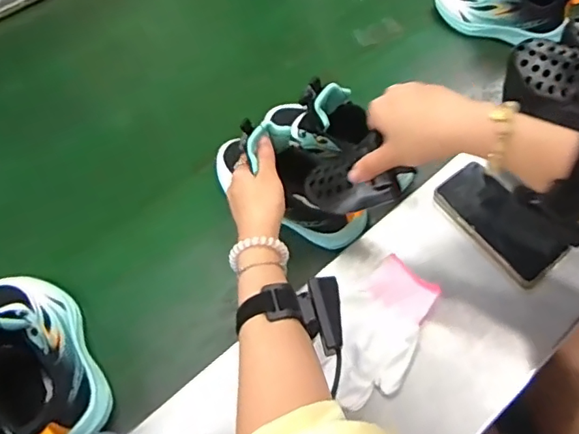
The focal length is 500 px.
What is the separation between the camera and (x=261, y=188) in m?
0.54

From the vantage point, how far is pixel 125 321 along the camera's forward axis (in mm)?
670

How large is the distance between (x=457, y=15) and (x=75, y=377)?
701 millimetres

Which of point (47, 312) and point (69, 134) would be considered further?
point (69, 134)

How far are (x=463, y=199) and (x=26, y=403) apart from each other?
0.50 metres

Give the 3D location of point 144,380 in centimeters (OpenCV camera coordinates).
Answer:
(-15.4, 17.8, 61.7)

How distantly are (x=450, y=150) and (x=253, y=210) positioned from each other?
0.23 m

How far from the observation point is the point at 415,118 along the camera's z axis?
38.6cm

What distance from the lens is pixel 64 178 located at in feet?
2.81

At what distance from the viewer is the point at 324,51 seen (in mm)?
808

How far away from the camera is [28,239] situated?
82.8 cm

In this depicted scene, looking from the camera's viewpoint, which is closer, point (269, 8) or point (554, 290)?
point (554, 290)

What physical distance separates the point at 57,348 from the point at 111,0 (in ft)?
2.28

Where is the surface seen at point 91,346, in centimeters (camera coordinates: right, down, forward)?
(-21.8, 14.3, 63.9)

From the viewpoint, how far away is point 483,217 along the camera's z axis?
56.7 cm

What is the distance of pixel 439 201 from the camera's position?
596 mm

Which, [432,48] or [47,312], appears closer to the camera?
[47,312]

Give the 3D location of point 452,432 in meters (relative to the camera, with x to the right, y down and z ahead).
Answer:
(0.168, 0.217, 0.509)

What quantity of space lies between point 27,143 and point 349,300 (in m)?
0.61

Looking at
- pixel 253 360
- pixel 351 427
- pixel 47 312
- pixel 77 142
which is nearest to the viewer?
pixel 351 427

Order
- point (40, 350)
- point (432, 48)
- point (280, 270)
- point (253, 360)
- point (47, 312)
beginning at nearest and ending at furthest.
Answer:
point (253, 360) < point (280, 270) < point (40, 350) < point (47, 312) < point (432, 48)

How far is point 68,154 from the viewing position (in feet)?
2.84

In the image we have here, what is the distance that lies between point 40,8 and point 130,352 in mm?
693
